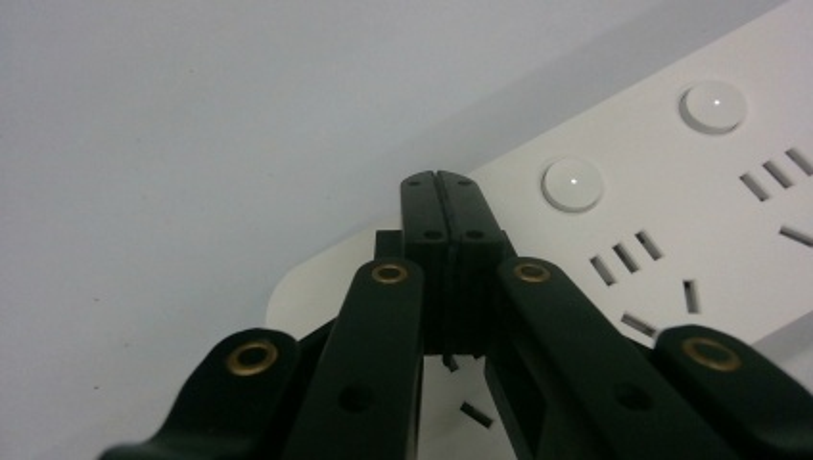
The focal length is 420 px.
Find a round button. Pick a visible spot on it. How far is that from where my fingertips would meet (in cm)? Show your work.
Where the fingertips would meet: pixel (443, 237), depth ≈ 11.2 cm
Round button: pixel (572, 183), depth ≈ 10.7 cm
Forward = object depth - fingertip depth = 10.7 - 11.2 = -0.5 cm
Right of the fingertips ≈ 3.3 cm
Down from the fingertips ≈ -1.4 cm
Straight-line distance = sqrt(forward^2 + right^2 + down^2) = sqrt((-0.5)^2 + 3.3^2 + (-1.4)^2) = 3.6 cm
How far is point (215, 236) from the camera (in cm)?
15.6
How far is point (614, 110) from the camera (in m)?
0.113
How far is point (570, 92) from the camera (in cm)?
15.3
